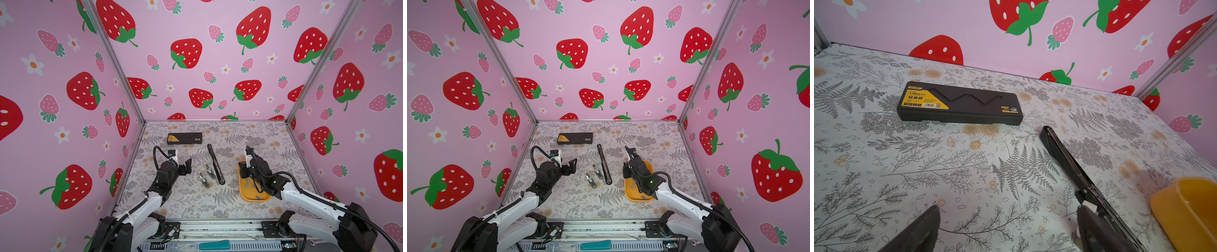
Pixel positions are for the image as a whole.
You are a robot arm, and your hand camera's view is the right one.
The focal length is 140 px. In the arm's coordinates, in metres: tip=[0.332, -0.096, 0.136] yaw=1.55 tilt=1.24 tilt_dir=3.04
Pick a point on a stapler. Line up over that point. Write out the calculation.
Stapler: at (1071, 166)
Going straight down, the gripper lands at: (985, 244)
Offset right in the picture ~ 0.149 m
Offset up in the picture ~ 0.113 m
Picture right, in the arm's axes = (cos(yaw), sin(yaw)) = (cos(1.55), sin(1.55)) = (0.021, 1.000)
Picture up, in the arm's axes = (-sin(yaw), cos(yaw)) = (-1.000, 0.021)
Move = offset right * picture right + offset up * picture up = 0.149 * (0.021, 1.000) + 0.113 * (-1.000, 0.021) = (-0.110, 0.151) m
Goal = tip + move = (0.332, -0.096) + (-0.110, 0.151) = (0.222, 0.055) m
Distance to move = sqrt((-0.110)**2 + 0.151**2) = 0.187 m
Lined up to begin with (within 0.02 m)? 0.187 >= 0.02, so no
